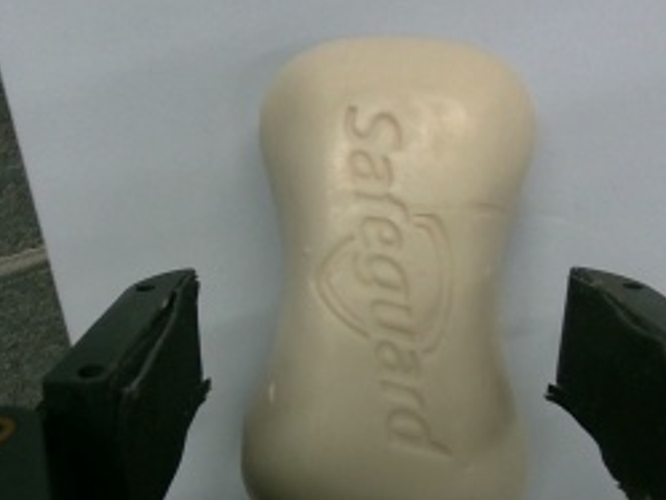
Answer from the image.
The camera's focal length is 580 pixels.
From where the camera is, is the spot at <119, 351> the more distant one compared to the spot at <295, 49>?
no
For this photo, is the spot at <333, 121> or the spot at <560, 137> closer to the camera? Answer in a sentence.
Of the spot at <333, 121> and the spot at <560, 137>, the shallower in depth is the spot at <333, 121>.
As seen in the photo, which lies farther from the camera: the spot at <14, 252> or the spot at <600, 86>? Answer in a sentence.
Comparing the spot at <14, 252> with the spot at <600, 86>, the object at greater depth is the spot at <14, 252>.
